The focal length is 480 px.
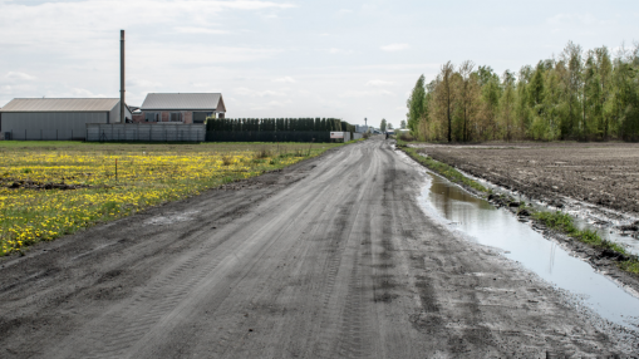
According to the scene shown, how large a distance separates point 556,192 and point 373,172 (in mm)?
9272

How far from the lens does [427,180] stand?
794 inches

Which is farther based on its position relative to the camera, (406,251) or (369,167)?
(369,167)

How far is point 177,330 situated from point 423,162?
26678mm

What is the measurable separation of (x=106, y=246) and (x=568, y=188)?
47.6 feet

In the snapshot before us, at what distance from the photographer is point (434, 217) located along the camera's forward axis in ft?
37.2

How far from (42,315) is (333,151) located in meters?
42.8

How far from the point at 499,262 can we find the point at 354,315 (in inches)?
132

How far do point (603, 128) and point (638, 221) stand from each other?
7034 cm

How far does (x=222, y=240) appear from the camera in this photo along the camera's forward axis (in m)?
8.68

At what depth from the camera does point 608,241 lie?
8727mm

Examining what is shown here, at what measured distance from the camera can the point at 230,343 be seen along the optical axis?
14.3 ft

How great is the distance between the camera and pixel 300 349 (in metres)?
4.23

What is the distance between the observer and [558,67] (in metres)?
74.9

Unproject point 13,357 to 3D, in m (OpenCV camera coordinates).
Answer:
(-2.61, 1.51, 4.09)

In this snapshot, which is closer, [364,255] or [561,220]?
[364,255]

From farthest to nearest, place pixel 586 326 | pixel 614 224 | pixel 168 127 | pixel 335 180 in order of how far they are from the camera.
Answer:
pixel 168 127, pixel 335 180, pixel 614 224, pixel 586 326

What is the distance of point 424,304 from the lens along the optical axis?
5.41m

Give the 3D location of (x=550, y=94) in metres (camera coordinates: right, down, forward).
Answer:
(35.84, -13.15, 74.24)

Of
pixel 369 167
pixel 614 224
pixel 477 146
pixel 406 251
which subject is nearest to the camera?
pixel 406 251

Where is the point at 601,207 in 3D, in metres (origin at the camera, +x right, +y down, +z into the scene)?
(7.40, 0.74, 12.55)

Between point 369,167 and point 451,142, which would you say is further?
point 451,142

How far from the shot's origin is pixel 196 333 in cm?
457
